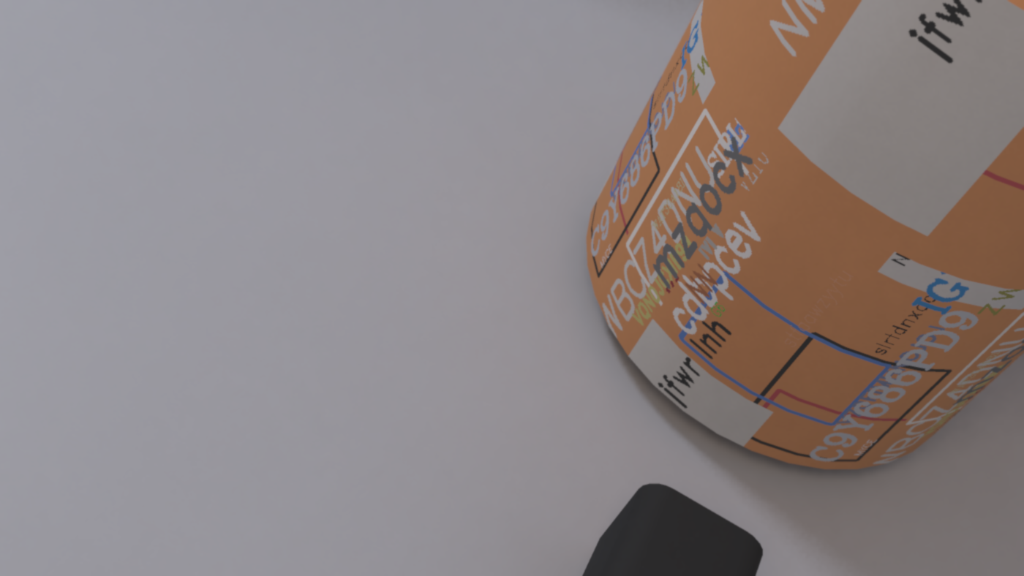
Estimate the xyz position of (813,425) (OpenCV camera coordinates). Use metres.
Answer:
(0.055, 0.025, 0.218)

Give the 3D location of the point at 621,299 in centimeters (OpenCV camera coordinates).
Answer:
(2.1, 0.2, 23.0)

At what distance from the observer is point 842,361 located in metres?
0.204

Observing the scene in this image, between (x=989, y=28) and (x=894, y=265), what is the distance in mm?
43

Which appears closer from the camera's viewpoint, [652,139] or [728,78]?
[728,78]

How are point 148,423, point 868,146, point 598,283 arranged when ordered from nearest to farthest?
point 868,146 → point 148,423 → point 598,283

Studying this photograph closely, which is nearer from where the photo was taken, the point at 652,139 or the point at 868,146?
the point at 868,146

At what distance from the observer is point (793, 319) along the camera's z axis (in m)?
0.201

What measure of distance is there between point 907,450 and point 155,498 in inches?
5.60

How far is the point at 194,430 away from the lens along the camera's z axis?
20.2cm

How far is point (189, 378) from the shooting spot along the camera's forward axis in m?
0.208

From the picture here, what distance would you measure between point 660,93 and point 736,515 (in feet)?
0.264

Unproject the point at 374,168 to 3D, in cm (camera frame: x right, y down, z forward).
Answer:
(-2.9, -2.5, 25.1)

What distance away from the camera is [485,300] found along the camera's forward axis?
9.38 inches

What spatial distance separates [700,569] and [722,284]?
50 millimetres

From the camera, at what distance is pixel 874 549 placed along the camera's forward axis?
0.229 meters

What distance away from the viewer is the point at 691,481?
0.226 meters

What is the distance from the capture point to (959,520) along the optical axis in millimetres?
240

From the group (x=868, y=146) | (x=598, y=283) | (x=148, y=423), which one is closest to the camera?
(x=868, y=146)

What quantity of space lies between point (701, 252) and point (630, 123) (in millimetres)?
85

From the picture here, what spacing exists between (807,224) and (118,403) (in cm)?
11.8

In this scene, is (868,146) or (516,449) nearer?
(868,146)

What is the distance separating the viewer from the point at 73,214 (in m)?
0.221
